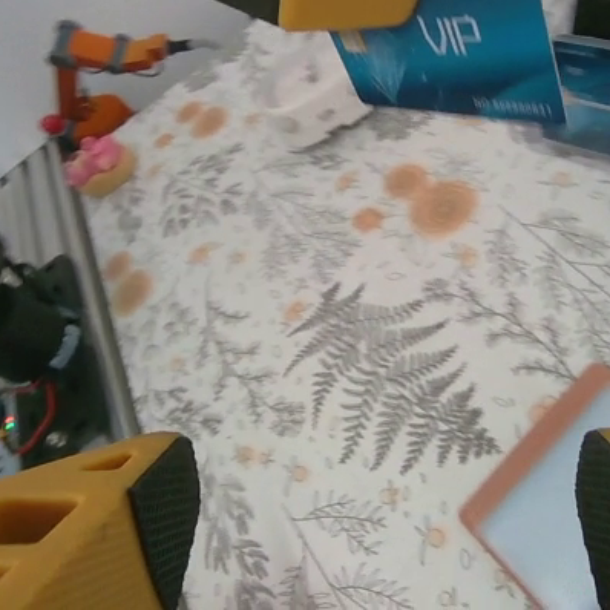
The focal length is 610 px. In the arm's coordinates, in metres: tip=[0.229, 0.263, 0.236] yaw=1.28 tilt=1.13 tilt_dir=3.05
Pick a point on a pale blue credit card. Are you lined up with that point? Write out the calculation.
Pale blue credit card: pixel (472, 54)
Where the gripper would land if lowered straight down: (583, 597)
Offset right in the image ≈ 0.017 m (measured parallel to the ground, though from here the point appears left of the landing spot)
Offset up in the image ≈ 0.120 m
Image right, in the arm's axes = (cos(yaw), sin(yaw)) = (cos(1.28), sin(1.28)) = (0.287, 0.958)
Image up, in the arm's axes = (-sin(yaw), cos(yaw)) = (-0.958, 0.287)
Move = offset right × image right + offset up × image up = 0.017 × (0.287, 0.958) + 0.120 × (-0.958, 0.287) = (-0.110, 0.051) m
New position = tip + move = (0.229, 0.263) + (-0.110, 0.051) = (0.119, 0.314) m
Distance to move = √((-0.110)² + 0.051²) = 0.121 m
Lined up (within 0.02 m)? 0.121 ≥ 0.02, so no
